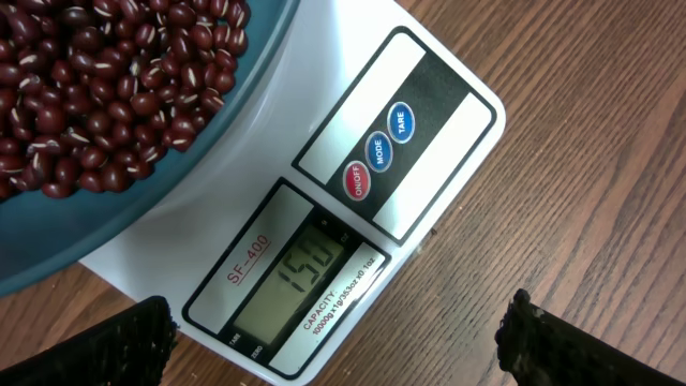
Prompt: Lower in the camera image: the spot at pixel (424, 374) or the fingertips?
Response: the spot at pixel (424, 374)

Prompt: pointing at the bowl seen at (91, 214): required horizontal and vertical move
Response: left: 0.067 metres / up: 0.026 metres

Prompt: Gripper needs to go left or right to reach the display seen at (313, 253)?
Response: left

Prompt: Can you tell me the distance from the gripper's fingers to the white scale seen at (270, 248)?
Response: around 0.051 metres

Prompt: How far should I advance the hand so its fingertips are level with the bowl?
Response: around 0.010 metres

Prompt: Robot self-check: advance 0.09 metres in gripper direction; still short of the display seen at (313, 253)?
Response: nope

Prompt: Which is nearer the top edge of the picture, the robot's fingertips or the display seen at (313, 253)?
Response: the display seen at (313, 253)

